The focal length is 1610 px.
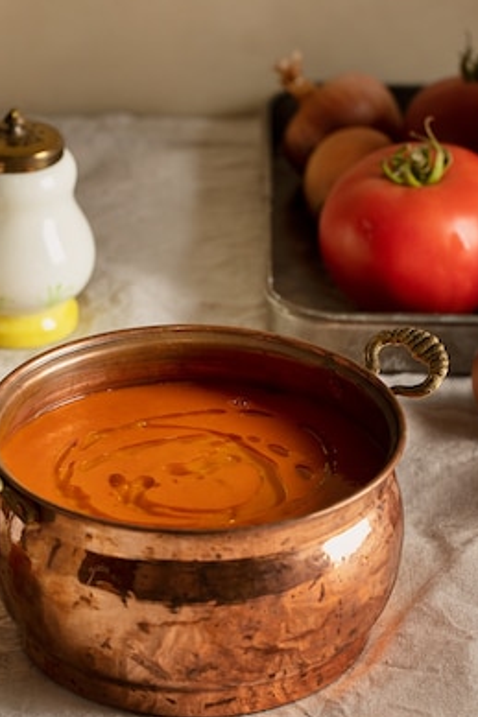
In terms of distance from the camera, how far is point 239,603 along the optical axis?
68cm

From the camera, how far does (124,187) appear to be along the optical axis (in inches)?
50.2

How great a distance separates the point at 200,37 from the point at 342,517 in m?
0.79

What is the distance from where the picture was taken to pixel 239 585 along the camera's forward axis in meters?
0.68

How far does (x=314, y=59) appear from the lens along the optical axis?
1.41 m

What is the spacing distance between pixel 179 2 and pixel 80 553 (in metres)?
0.80

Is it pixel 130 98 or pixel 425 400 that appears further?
pixel 130 98

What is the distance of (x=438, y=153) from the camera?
1050 millimetres

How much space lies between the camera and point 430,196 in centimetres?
103

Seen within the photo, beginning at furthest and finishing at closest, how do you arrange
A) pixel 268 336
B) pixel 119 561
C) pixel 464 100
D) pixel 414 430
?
pixel 464 100
pixel 414 430
pixel 268 336
pixel 119 561

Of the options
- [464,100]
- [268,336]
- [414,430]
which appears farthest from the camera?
[464,100]

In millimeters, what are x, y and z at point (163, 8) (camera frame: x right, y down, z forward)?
(-66, -305, 1389)

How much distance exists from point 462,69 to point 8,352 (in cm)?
42

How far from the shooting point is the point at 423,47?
141 centimetres

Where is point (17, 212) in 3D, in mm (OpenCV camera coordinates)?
(-141, -93, 1019)

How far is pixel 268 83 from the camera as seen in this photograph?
142 centimetres

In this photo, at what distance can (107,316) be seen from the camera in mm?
1097

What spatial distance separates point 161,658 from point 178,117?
0.81 metres

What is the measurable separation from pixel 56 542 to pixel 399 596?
203 millimetres

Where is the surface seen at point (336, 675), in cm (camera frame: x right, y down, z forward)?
(4, 15, 75)

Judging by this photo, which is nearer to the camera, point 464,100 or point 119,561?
point 119,561

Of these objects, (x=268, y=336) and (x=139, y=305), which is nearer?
(x=268, y=336)

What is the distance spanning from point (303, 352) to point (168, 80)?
666mm
